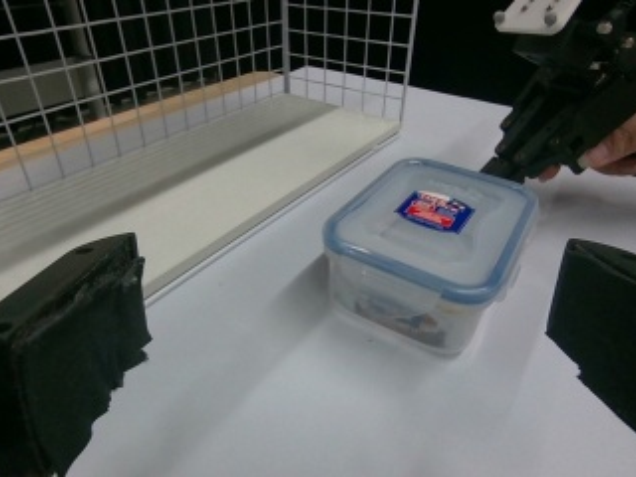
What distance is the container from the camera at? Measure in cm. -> 21.9 centimeters
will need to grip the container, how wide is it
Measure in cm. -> 9.3 centimeters
